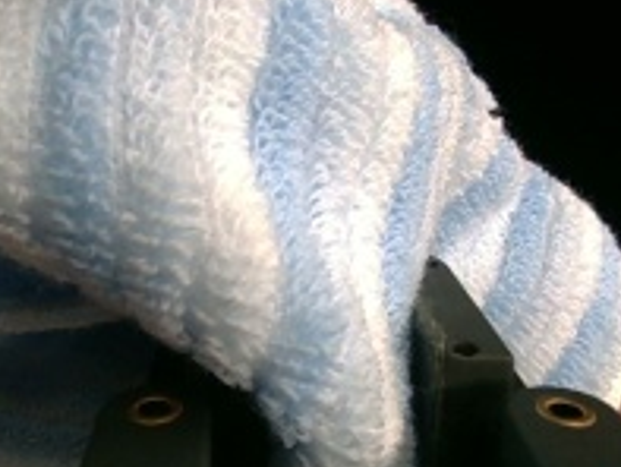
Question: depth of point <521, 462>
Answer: About 70 millimetres

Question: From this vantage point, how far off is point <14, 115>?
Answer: About 69 millimetres

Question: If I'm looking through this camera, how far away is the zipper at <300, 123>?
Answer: Not in this picture

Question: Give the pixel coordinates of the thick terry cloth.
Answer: <111, 146>

